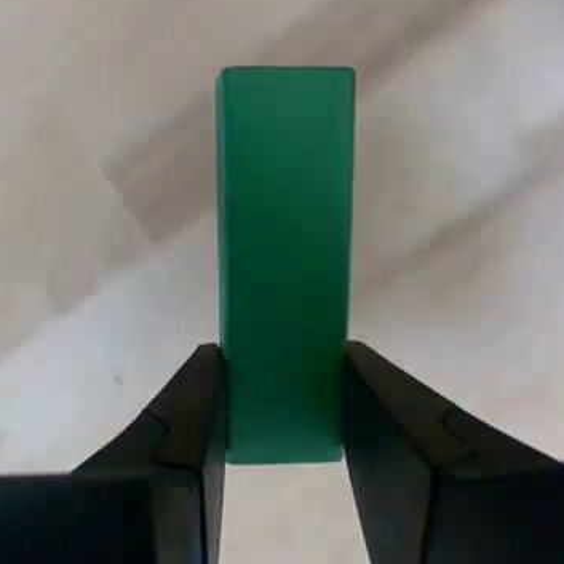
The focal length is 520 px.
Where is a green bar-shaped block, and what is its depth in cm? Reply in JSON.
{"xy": [283, 106], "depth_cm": 8.7}
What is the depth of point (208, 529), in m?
0.073
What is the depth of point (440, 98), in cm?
13.1
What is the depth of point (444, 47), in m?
0.128
